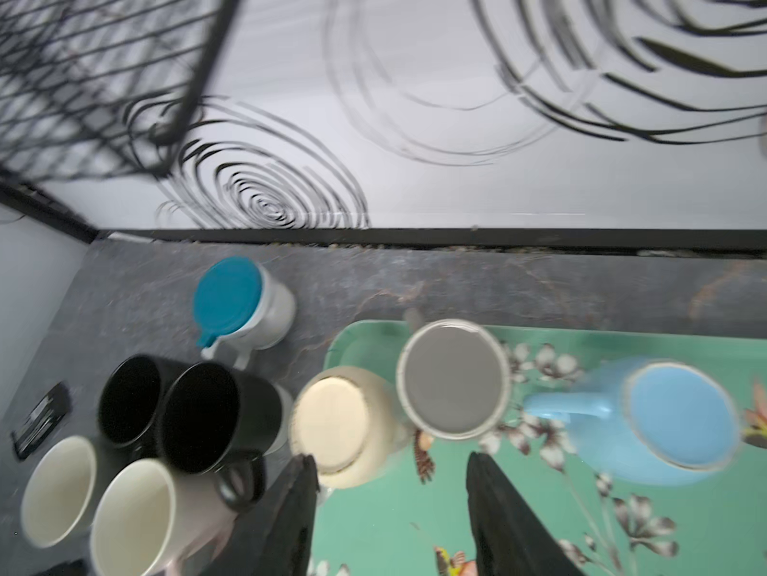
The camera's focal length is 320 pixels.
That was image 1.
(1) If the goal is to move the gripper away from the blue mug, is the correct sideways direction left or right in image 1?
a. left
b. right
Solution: a
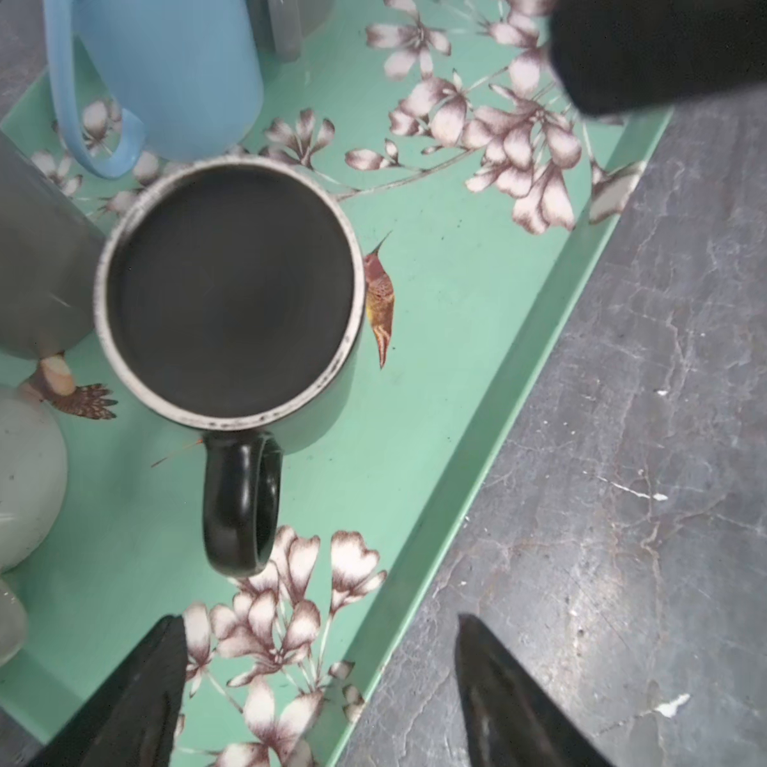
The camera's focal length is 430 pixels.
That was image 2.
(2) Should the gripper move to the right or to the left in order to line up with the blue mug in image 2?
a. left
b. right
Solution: a
